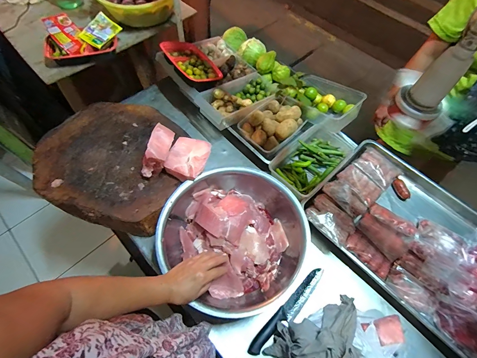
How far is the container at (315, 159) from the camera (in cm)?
86.6
